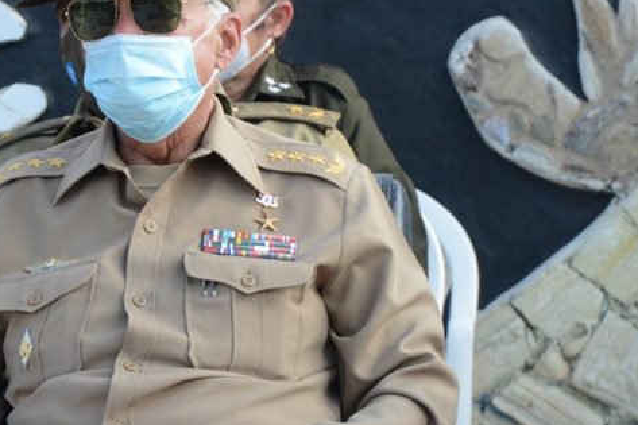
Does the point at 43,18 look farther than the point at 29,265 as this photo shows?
Yes

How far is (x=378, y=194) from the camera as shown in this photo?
638 cm

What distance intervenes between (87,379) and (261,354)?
289 millimetres

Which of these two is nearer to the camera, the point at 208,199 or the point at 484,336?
the point at 208,199

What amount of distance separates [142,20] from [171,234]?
36cm

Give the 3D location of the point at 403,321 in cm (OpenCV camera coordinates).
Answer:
(14, 18, 610)

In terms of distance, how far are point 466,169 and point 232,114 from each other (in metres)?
2.48

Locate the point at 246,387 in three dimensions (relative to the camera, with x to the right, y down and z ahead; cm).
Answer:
(-12, 28, 596)

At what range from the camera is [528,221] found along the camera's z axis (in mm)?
9362

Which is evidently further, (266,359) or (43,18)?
(43,18)

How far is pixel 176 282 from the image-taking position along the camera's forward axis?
6086mm

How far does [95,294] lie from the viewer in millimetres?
6087

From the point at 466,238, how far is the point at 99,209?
212cm

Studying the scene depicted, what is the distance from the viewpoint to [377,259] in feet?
20.2

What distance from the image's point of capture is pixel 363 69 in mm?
9461

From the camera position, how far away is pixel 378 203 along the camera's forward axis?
6337mm

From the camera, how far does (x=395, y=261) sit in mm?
6152

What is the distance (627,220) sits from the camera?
923 centimetres

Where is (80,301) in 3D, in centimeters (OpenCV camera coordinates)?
(-39, 15, 609)

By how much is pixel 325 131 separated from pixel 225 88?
1.73 ft

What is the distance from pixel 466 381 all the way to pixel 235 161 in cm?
163
